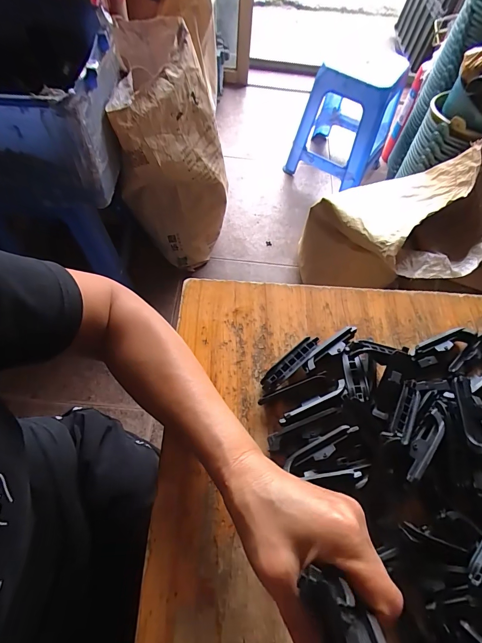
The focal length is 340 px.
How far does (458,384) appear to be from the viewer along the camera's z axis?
0.314m

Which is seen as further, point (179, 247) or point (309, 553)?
point (179, 247)

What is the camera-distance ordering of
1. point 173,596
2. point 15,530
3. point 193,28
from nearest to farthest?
point 15,530, point 173,596, point 193,28

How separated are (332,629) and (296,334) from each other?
0.790 ft

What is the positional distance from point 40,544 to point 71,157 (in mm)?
644

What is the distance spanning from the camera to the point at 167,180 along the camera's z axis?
37.73 inches

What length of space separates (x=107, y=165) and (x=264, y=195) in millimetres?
864

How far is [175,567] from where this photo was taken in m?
0.264

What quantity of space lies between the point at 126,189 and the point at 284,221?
0.706m

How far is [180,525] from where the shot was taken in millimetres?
276

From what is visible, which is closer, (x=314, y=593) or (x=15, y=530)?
(x=314, y=593)

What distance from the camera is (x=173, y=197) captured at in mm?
1025

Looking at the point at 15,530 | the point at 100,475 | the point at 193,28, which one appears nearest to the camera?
the point at 15,530

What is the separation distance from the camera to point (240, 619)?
252 mm

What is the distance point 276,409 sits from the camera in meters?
0.327

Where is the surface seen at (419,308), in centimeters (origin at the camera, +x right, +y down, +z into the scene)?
(20.5, -1.4, 38.9)

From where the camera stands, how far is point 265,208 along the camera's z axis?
1.555 metres

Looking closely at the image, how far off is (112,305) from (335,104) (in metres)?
1.656

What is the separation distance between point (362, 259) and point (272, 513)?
998mm

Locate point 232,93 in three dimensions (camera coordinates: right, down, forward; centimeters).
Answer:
(-4.2, -114.9, 171.5)

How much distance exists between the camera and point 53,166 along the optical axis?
67.4 centimetres

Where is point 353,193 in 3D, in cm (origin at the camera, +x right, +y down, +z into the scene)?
(36.8, -41.8, 111.0)

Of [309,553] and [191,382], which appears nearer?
[309,553]
